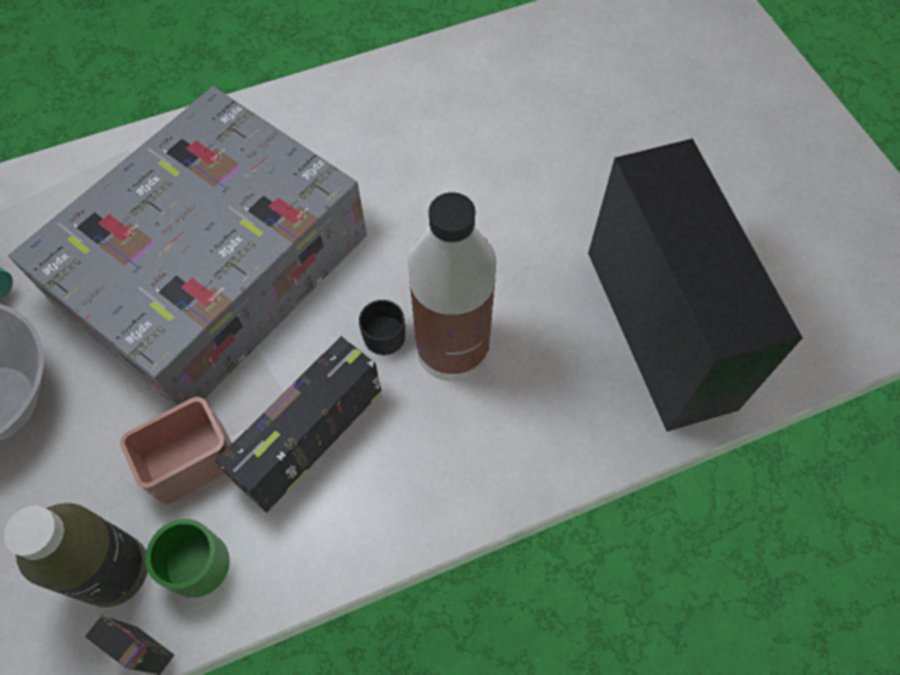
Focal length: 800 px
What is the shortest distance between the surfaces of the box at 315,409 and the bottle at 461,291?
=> 1.6 in
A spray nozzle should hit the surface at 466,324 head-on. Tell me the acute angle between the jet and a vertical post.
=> 90 degrees
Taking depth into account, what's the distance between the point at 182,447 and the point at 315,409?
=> 5.1 in
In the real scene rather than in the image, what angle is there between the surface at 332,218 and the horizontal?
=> 90 degrees
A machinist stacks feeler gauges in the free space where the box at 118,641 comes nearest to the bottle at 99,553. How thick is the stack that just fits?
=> 0.8 in
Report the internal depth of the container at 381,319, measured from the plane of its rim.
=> 1.0 in
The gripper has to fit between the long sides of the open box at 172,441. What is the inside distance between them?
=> 1.7 in
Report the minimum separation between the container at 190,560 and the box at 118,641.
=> 1.3 in
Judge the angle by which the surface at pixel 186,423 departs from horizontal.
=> 89 degrees
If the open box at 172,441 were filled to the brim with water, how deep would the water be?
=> 1.7 in
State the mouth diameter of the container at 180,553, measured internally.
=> 1.6 in
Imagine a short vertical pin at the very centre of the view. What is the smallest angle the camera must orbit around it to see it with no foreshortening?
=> 64 degrees
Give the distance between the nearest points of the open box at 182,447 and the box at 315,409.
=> 0.4 in
